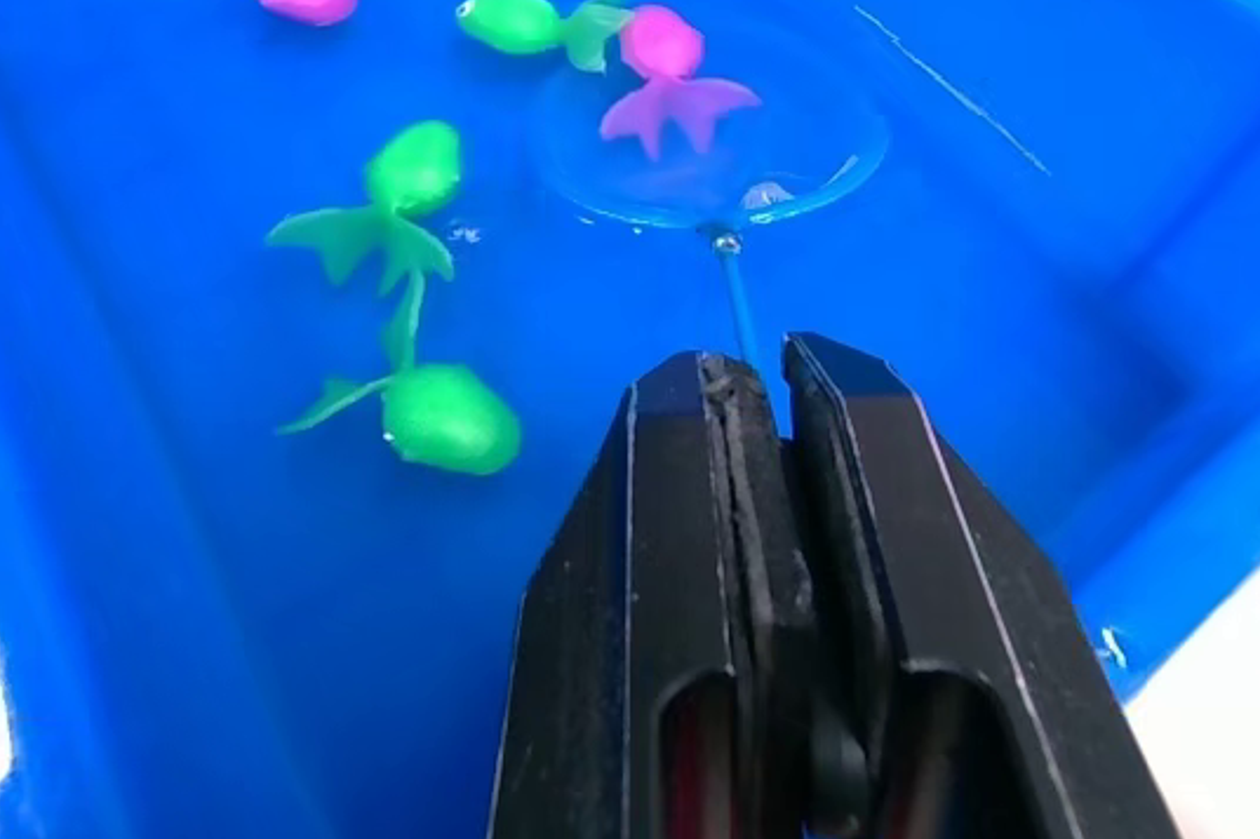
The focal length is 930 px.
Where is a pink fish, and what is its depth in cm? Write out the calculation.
Position in the image: (666, 66)
Edges: (620, 52), (708, 148)
Size in the image = √((708 − 620)² + (148 − 52)²) = 130 px
Real size ≈ 2.9 cm
Distance = focal length × real size / size in the image = 930 × 2.9 / 130 = 20.7 cm
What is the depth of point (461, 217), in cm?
18.3
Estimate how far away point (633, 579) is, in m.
0.061
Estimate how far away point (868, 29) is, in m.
0.215
